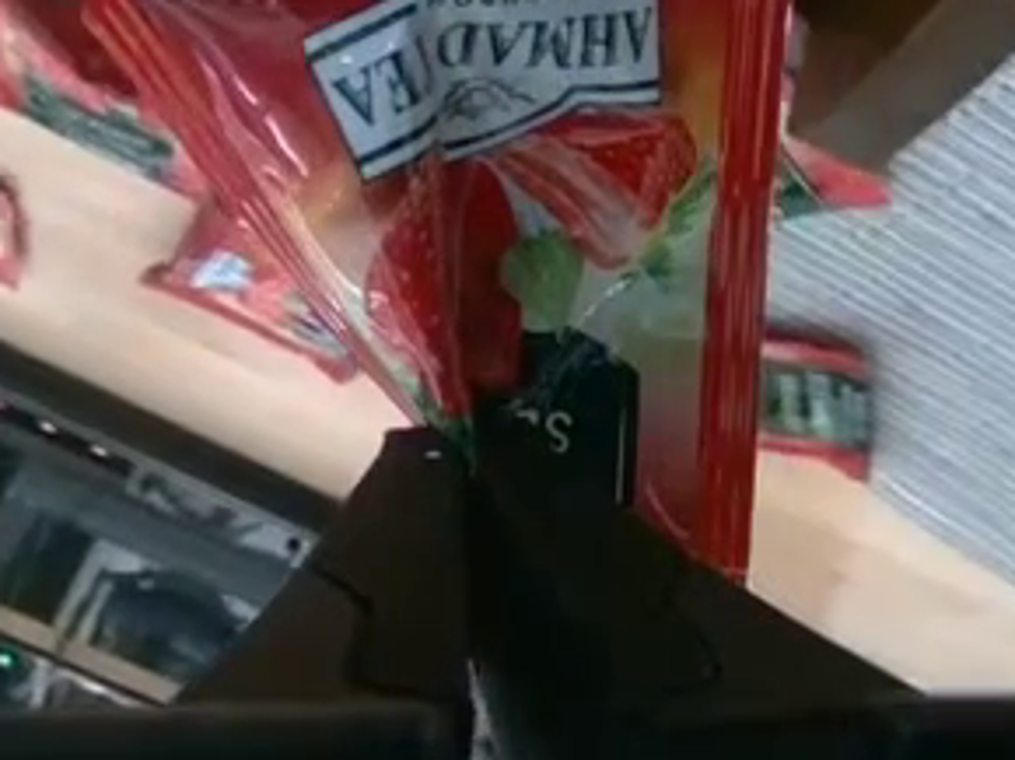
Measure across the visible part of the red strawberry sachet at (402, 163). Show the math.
Actual span ≈ 5.0 cm
Edge pixels: (185, 145), (771, 195)
Apparent span = √((771 - 185)² + (195 - 145)²) = 588 px
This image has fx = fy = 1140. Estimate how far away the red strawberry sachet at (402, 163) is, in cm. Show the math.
Depth = focal length · actual span / apparent span = 1140 · 5.0 / 588 = 9.7 cm
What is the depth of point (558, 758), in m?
0.07
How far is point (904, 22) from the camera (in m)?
0.10
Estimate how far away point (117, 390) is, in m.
0.53
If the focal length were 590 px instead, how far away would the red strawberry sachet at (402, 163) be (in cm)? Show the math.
Depth = focal length · actual span / apparent span = 590 · 5.0 / 588 = 5.0 cm
